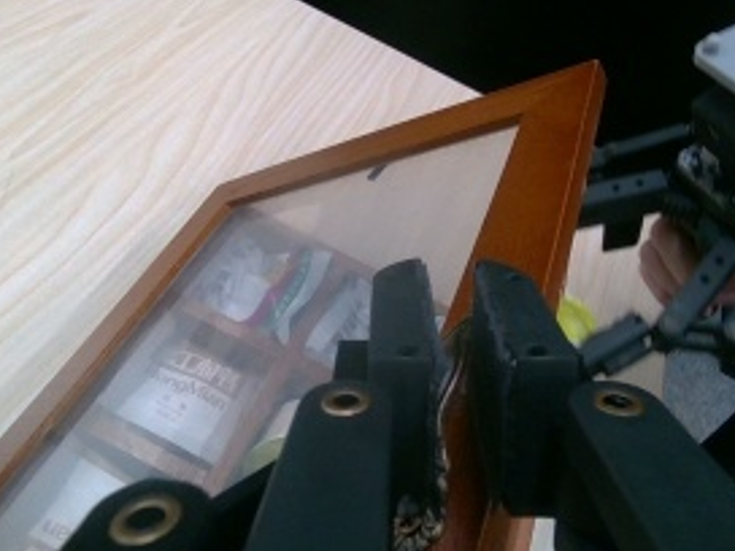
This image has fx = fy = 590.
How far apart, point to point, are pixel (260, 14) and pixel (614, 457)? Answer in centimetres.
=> 51.4 centimetres
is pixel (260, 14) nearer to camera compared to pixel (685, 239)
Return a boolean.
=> False
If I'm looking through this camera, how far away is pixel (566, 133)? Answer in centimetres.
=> 17.5 centimetres
